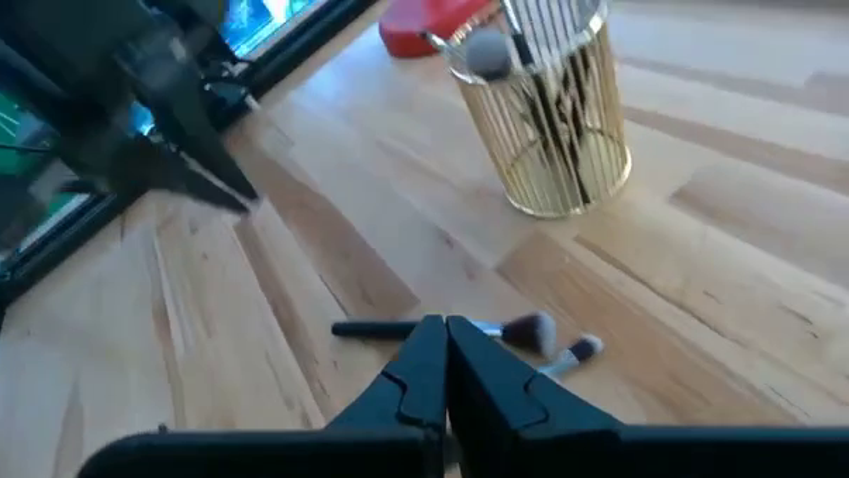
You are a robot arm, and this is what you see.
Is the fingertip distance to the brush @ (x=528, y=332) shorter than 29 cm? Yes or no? Yes
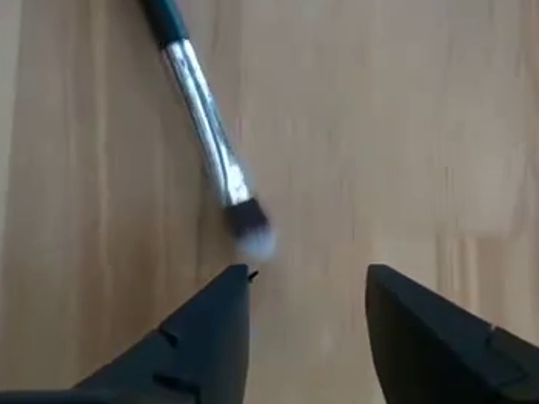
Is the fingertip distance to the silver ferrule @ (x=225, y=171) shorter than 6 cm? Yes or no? Yes
